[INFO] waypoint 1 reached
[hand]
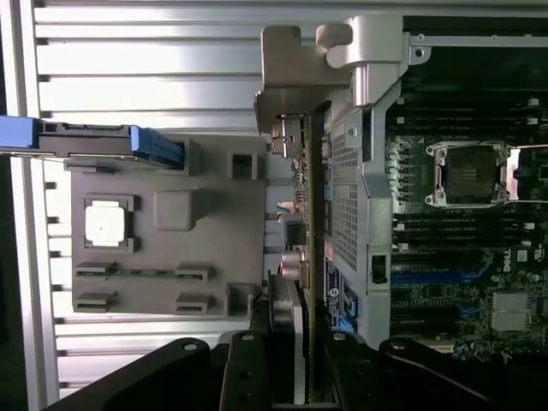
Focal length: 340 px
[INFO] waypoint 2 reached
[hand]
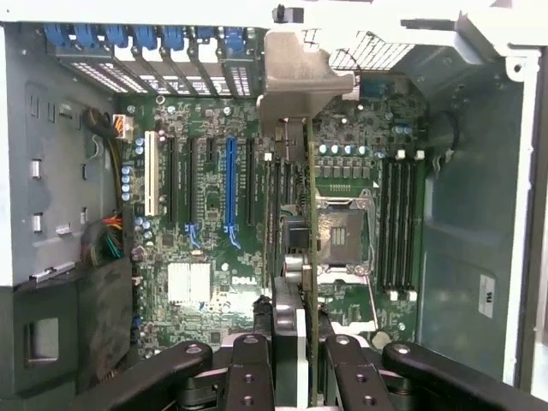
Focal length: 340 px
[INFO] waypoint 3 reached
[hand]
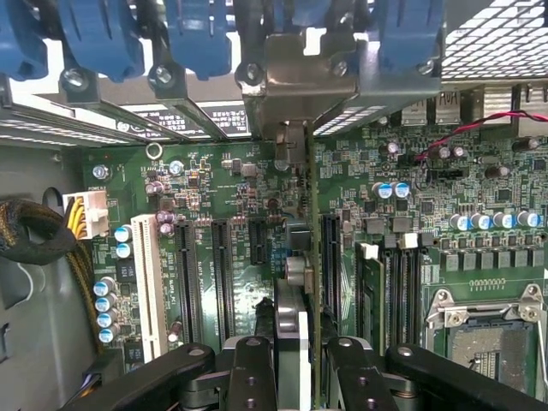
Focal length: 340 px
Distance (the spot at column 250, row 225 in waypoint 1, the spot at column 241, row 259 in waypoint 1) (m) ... 0.041
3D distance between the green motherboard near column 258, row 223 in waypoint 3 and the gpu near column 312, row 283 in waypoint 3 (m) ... 0.068
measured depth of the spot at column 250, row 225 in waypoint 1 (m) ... 0.389
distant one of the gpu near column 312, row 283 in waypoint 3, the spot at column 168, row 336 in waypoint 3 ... spot at column 168, row 336 in waypoint 3
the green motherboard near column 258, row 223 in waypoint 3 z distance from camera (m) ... 0.188
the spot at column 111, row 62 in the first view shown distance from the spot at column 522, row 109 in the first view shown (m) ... 0.461
